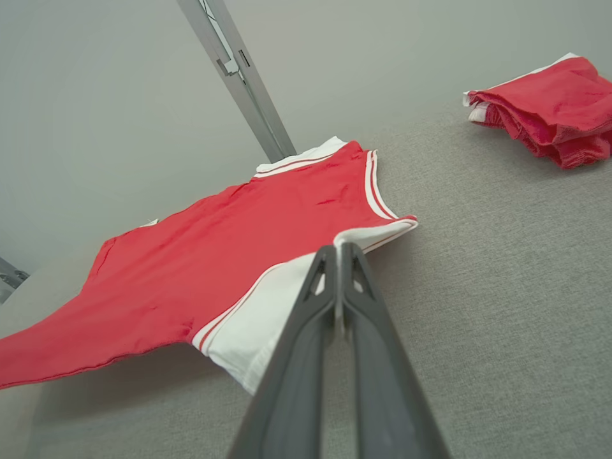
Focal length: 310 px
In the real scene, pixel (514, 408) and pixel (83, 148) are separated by 988 mm, point to point.
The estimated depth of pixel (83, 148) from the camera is 816 mm.
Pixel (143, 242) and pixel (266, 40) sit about 482 mm from each other.
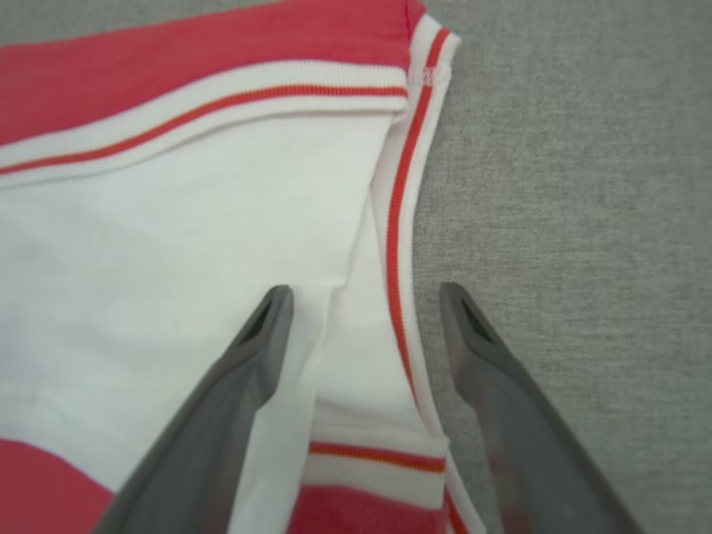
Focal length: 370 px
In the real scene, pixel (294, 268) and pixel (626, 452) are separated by 106 mm, point to point.
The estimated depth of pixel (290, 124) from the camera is 112 mm.
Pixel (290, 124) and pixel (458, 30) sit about 68 mm from each other.
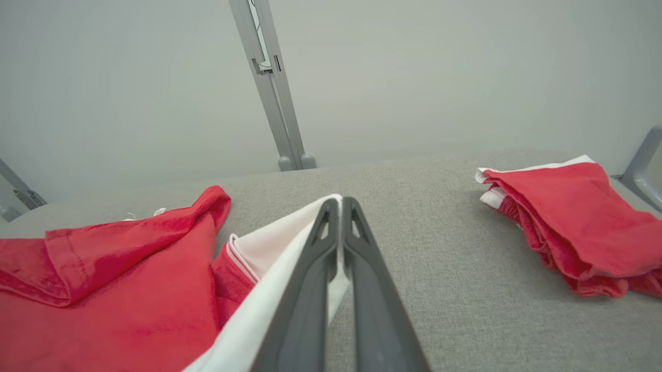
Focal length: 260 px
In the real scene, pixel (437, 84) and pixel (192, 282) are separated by 627 mm, point to point.
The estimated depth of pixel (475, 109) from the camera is 635 mm.
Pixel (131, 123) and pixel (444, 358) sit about 888 mm from each other.
